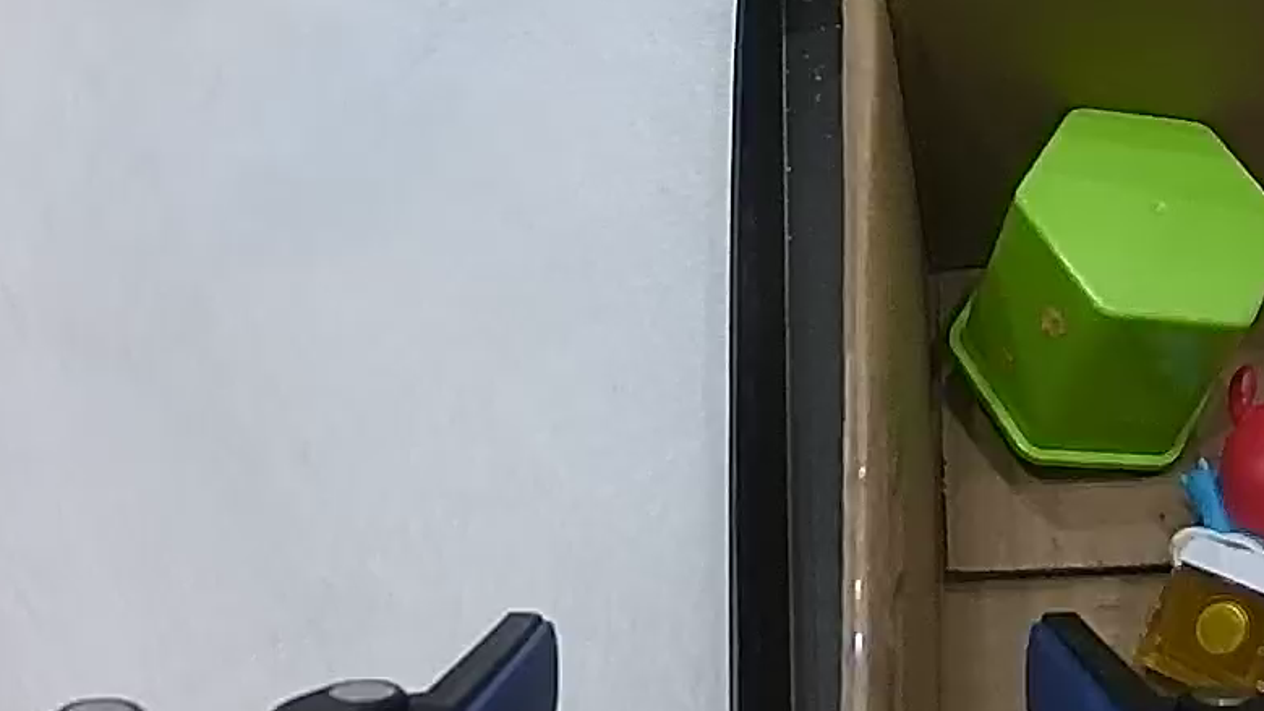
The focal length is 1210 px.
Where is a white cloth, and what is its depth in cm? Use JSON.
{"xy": [242, 162], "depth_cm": 36.4}
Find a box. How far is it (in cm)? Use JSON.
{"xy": [890, 405], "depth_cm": 17.5}
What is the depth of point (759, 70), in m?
0.30
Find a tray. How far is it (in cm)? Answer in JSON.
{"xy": [760, 243], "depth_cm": 27.9}
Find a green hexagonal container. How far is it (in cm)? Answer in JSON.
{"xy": [1117, 284], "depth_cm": 19.9}
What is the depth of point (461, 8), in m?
0.37
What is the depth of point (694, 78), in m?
0.34
